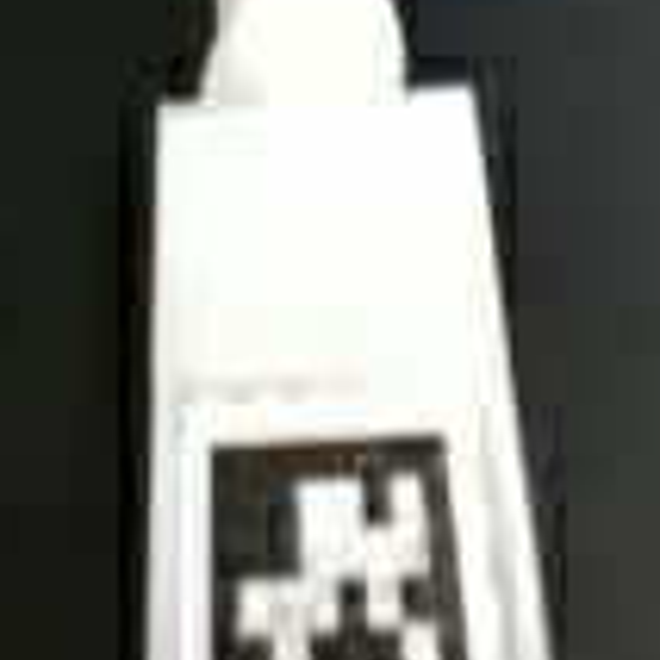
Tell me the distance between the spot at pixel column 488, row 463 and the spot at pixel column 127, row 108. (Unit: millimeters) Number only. 76
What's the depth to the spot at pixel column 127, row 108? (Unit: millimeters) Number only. 135
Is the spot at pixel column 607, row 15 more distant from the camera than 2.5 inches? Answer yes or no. Yes.
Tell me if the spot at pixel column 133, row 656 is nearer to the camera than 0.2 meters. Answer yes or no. Yes.
